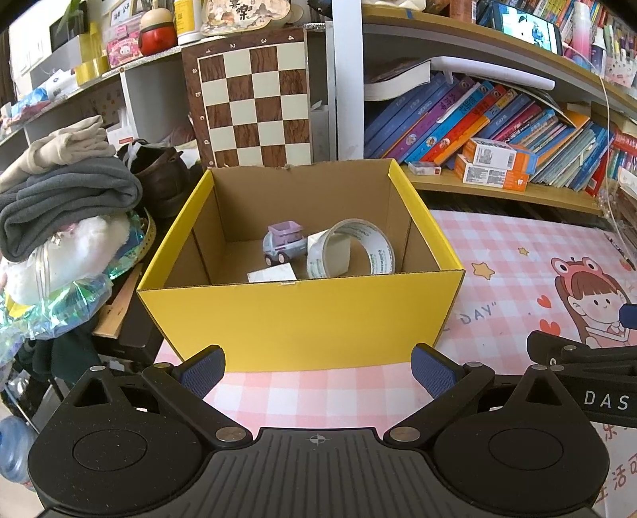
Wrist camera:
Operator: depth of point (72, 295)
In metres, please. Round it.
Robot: 0.21 m
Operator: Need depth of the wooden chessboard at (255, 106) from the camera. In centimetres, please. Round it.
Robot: 30 cm
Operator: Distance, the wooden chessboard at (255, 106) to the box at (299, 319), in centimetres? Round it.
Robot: 25 cm
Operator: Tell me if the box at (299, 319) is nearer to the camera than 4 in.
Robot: Nope
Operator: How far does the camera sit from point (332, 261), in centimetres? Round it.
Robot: 34 cm
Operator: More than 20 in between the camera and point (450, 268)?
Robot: Nope
